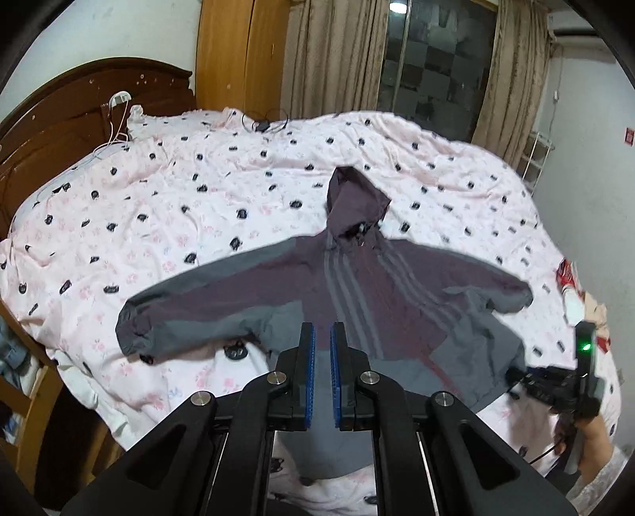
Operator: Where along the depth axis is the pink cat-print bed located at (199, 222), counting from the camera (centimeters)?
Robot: 47.0
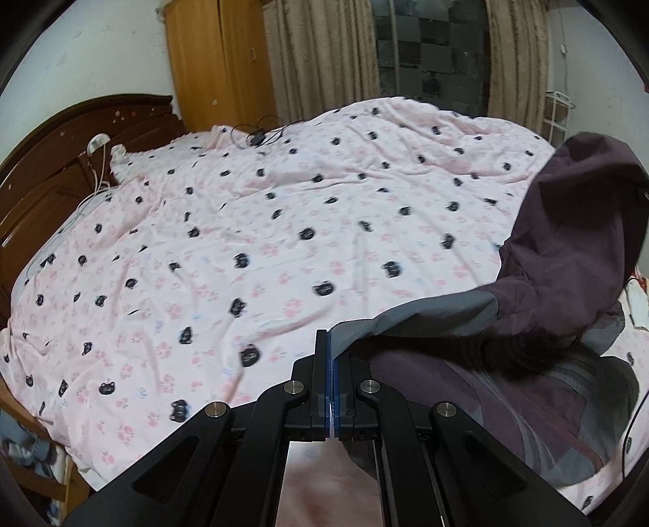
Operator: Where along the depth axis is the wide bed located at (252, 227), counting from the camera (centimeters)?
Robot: 52.1
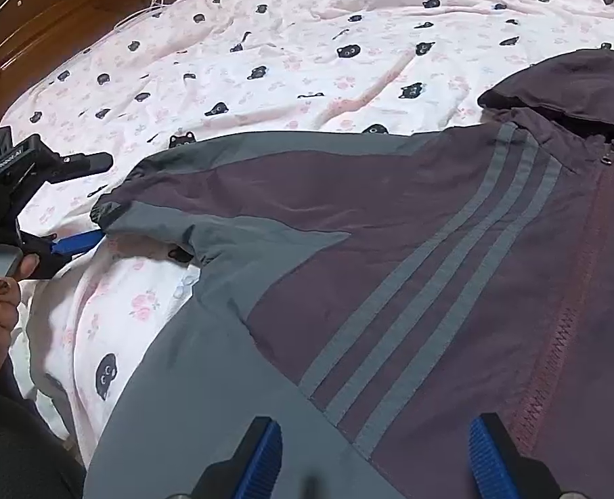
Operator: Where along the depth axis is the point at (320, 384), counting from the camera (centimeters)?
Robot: 17.6
